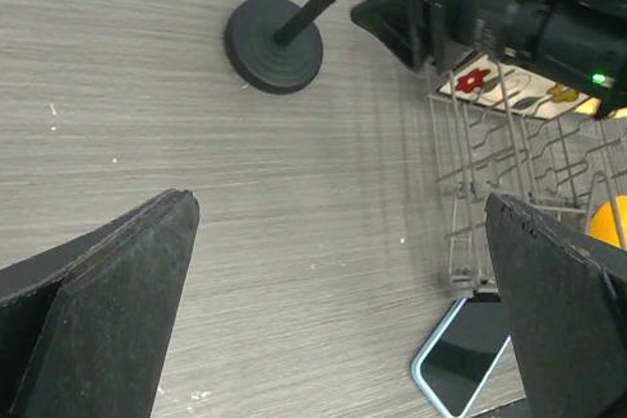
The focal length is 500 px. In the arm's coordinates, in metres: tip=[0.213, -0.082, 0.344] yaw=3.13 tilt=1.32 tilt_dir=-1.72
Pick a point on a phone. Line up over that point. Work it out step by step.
Phone: pixel (453, 366)
Where the gripper would land: (156, 299)
Offset right in the picture ≈ 0.303 m
Offset up in the picture ≈ -0.055 m
Picture right, in the arm's axes = (cos(yaw), sin(yaw)) = (cos(3.13), sin(3.13)) = (-1.000, 0.012)
Picture up, in the arm's axes = (-sin(yaw), cos(yaw)) = (-0.012, -1.000)
Move = offset right × picture right + offset up × picture up = 0.303 × (-1.000, 0.012) + (-0.055) × (-0.012, -1.000) = (-0.302, 0.059) m
New position = tip + move = (0.213, -0.082) + (-0.302, 0.059) = (-0.089, -0.023) m
Length of the move = √((-0.302)² + 0.059²) = 0.308 m
Lined up before moving (within 0.02 m)? 0.308 ≥ 0.02, so no
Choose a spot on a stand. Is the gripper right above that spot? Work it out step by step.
Stand: pixel (275, 49)
Where the gripper would land: (156, 299)
Offset right in the picture ≈ 0.082 m
Offset up in the picture ≈ 0.259 m
Picture right, in the arm's axes = (cos(yaw), sin(yaw)) = (cos(3.13), sin(3.13)) = (-1.000, 0.012)
Picture up, in the arm's axes = (-sin(yaw), cos(yaw)) = (-0.012, -1.000)
Move = offset right × picture right + offset up × picture up = 0.082 × (-1.000, 0.012) + 0.259 × (-0.012, -1.000) = (-0.085, -0.258) m
New position = tip + move = (0.213, -0.082) + (-0.085, -0.258) = (0.128, -0.340) m
Length of the move = √((-0.085)² + (-0.258)²) = 0.272 m
Lined up (within 0.02 m)? 0.272 ≥ 0.02, so no
